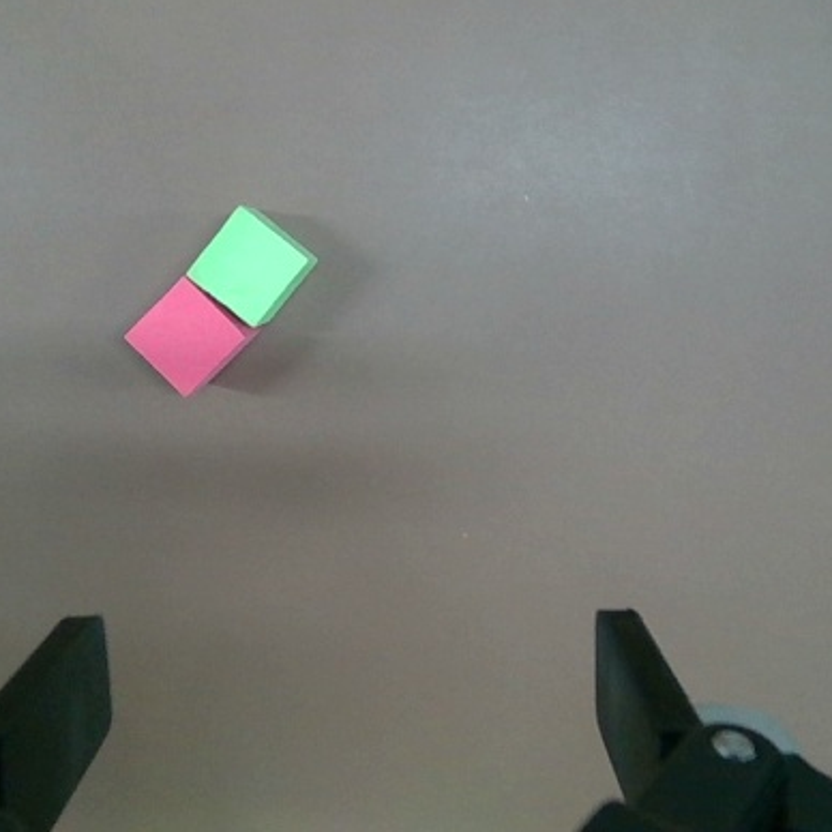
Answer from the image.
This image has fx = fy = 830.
Should the camera pan left to bring the green cube at x=254, y=264 to the centre of the shot?
Answer:
yes
If the wrist turned the camera toward the green cube at x=254, y=264, would it be turning right or left?
Answer:
left
Would cropping away the left half of this picture keep the loose red cube at x=189, y=337 in view?
Answer:
no
Reading the photo left to right like a line of English text, do you come to the loose red cube at x=189, y=337 before or after the photo's centre?
Answer:
before
